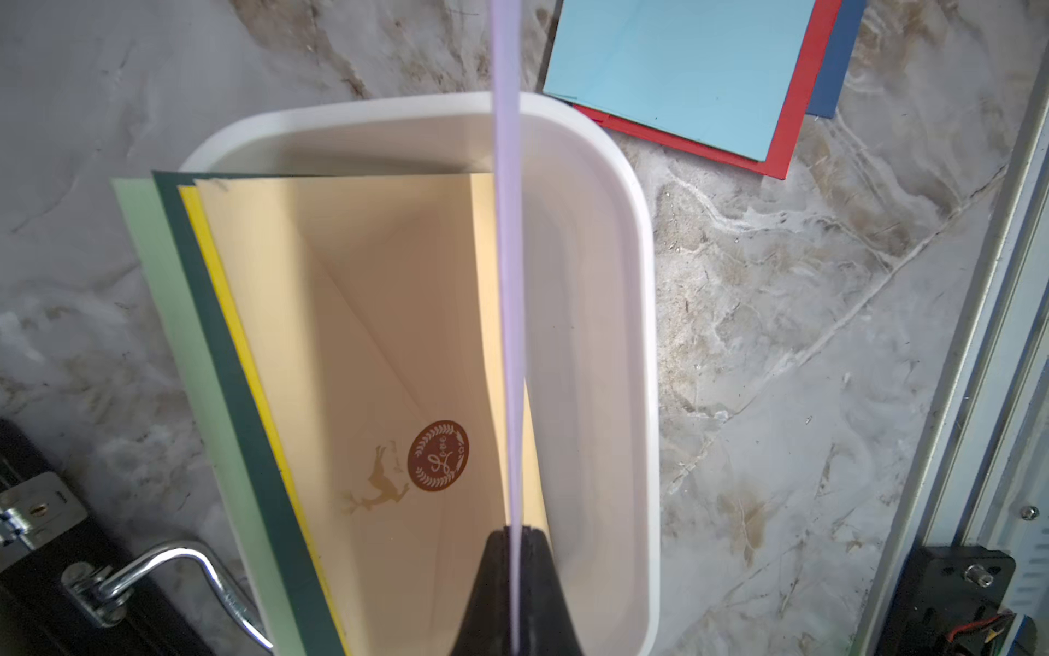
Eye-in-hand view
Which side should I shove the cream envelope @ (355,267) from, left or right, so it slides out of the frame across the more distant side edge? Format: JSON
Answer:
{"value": "left"}
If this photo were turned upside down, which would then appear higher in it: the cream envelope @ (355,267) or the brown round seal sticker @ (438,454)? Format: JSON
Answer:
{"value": "the brown round seal sticker"}
